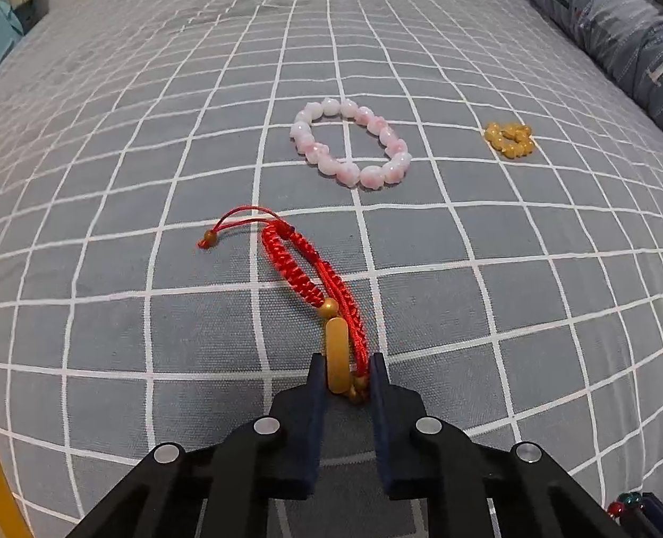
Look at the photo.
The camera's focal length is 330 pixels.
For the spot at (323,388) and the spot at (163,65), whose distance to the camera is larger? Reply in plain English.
Of the pair the spot at (323,388) and the spot at (163,65), the one farther out is the spot at (163,65).
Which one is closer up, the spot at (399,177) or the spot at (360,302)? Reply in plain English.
Of the spot at (399,177) and the spot at (360,302), the camera is closer to the spot at (360,302).
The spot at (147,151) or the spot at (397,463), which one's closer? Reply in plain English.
Weighing the spot at (397,463) against the spot at (147,151) for camera distance, the nearer is the spot at (397,463).
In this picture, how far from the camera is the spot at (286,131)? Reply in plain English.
Along the camera's viewing axis, the spot at (286,131) is 18.9 cm out.
